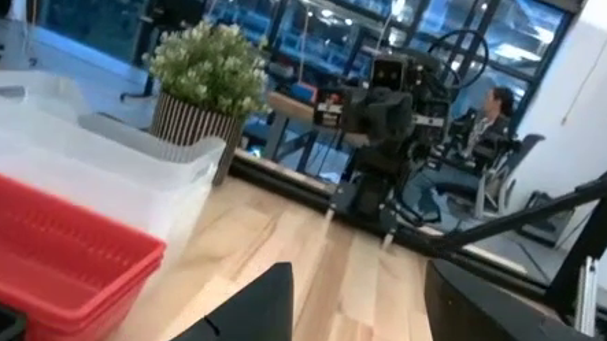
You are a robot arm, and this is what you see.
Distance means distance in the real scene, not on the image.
Q: So how far is the spot at pixel (415, 297) from the spot at pixel (56, 311)?
A: 43.6 centimeters
Q: the depth at the spot at pixel (36, 310)?
A: 24.9 centimeters
Q: So how far away from us is the spot at pixel (254, 4) in this picture?
A: 450.4 centimeters
Q: What is the distance between the camera and the spot at pixel (56, 311)?
A: 25.4 centimeters
